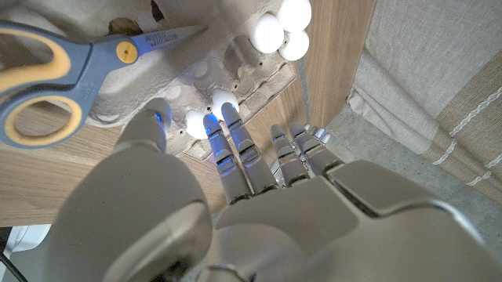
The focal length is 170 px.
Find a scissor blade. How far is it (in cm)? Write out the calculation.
Pixel: (154, 40)
Opposite edges: (137, 45), (194, 25)
Span in the image = √((194 - 137)² + (45 - 25)²) = 60 px
Actual span ≈ 6.3 cm
Distance = focal length · actual span / span in the image = 170 · 6.3 / 60 = 17.9 cm
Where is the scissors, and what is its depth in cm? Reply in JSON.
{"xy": [63, 81], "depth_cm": 13.2}
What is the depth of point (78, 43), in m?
0.127
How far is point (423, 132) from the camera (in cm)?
62.3
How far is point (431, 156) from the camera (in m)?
0.666
